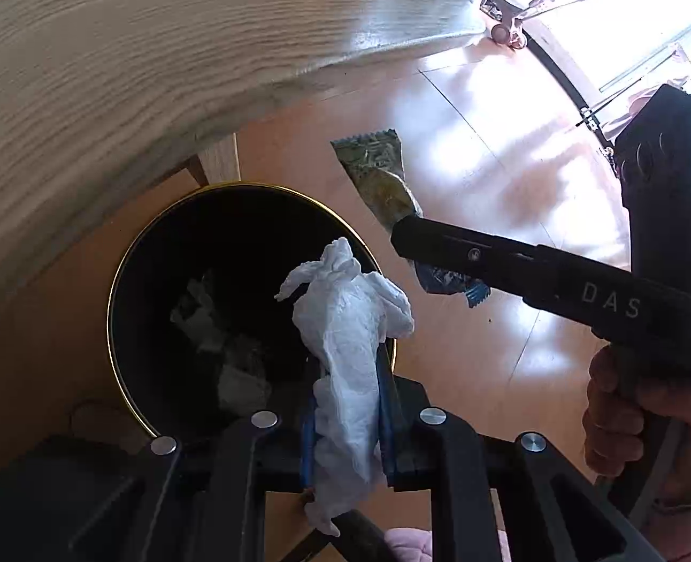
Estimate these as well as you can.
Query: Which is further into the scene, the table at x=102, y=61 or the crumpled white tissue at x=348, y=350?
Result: crumpled white tissue
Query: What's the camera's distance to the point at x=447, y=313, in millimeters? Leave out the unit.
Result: 702
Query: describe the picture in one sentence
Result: A gripper holds a crumpled white tissue over a black bin beside a wooden table, while a second hand-held gripper marked DAS holds a snack-style wrapper.
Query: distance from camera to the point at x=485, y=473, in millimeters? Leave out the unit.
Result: 56
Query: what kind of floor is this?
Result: shiny brownish tiled floor
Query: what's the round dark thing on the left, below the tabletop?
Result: black trash bin with a gold rim
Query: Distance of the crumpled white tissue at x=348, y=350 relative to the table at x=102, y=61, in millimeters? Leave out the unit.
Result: 111
